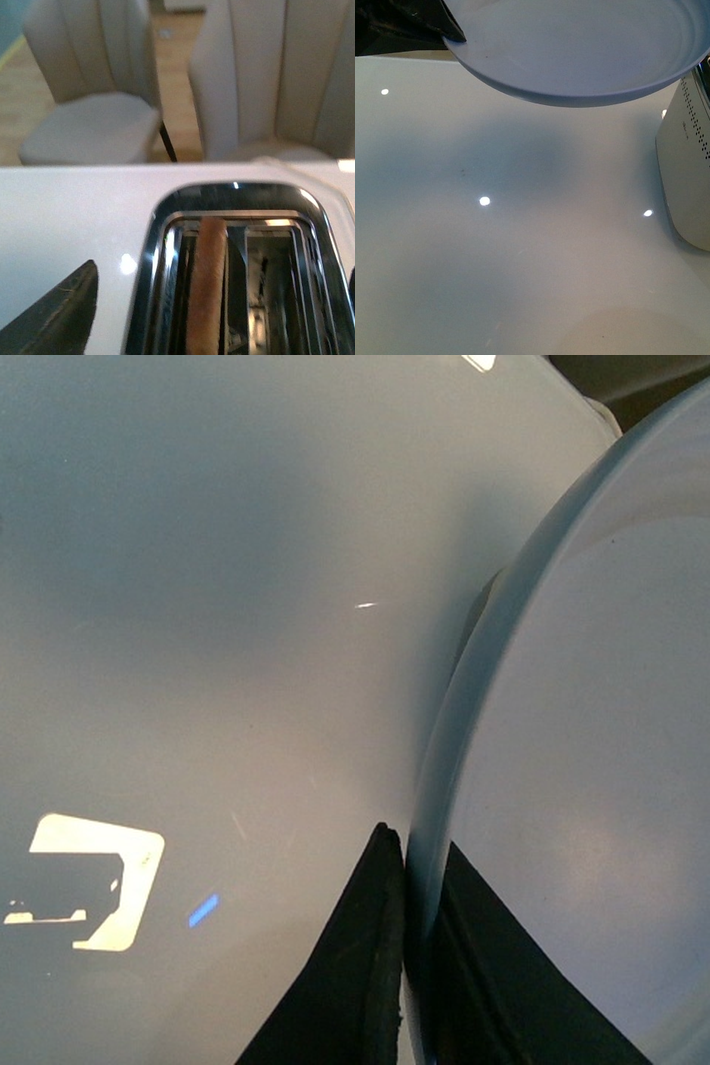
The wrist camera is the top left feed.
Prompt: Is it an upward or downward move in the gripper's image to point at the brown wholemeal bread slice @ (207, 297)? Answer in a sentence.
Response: In the wrist camera frame, the gripper points at the brown wholemeal bread slice @ (207, 297) by going down.

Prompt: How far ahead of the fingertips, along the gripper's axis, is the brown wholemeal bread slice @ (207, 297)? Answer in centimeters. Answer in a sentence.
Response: The approach depth from the fingertips to the brown wholemeal bread slice @ (207, 297) is about 6.7 cm.

